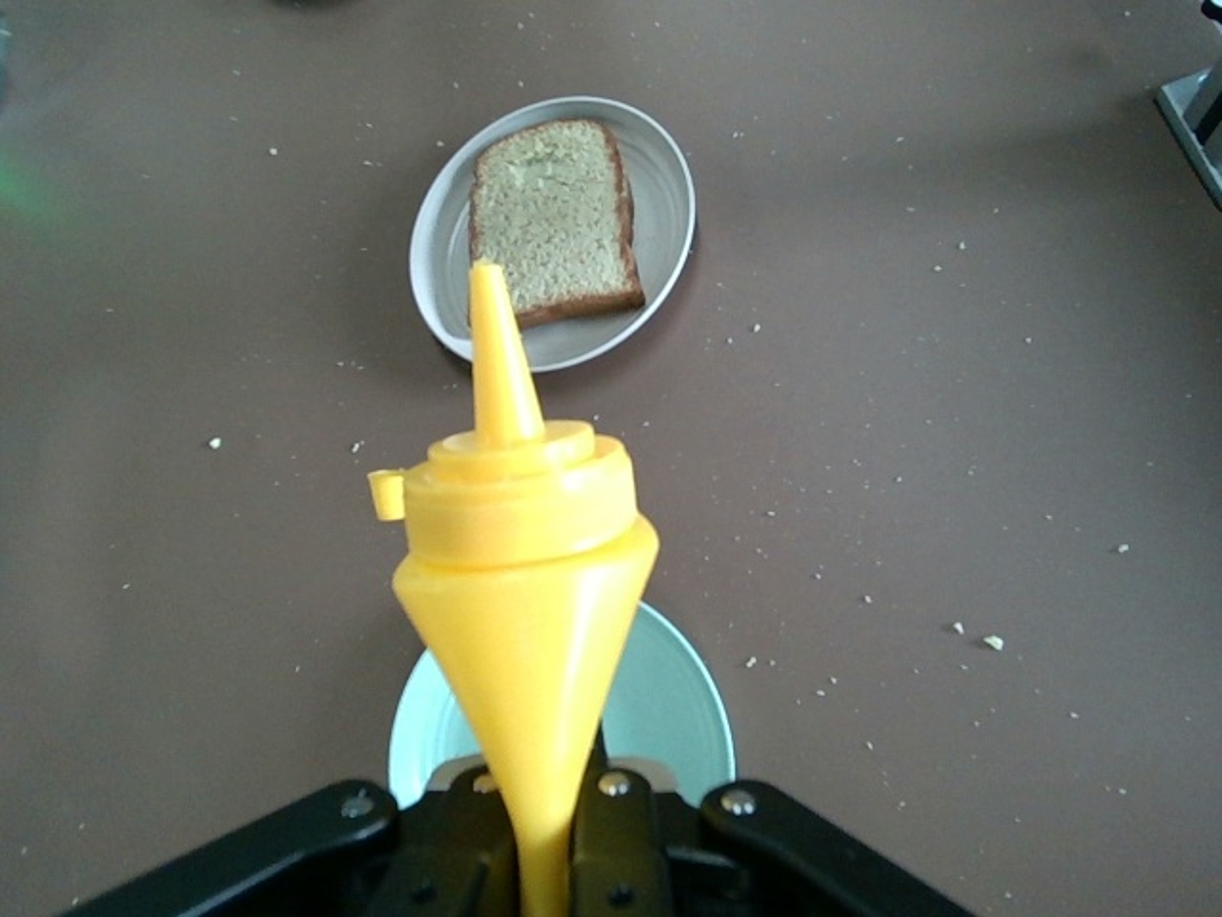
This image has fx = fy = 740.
Across, is the slice bigger than 6 inches?
[A] No
[B] Yes
A

How far from the plate seen at (663, 199) is the slice seen at (554, 220)?
[A] 2.8 inches
[B] 1.4 inches
A

How far away does the slice sit from the point where this was shot?
[A] 11.7 inches
[B] 30.4 inches
[C] 18.9 inches
[D] 7.2 inches
C

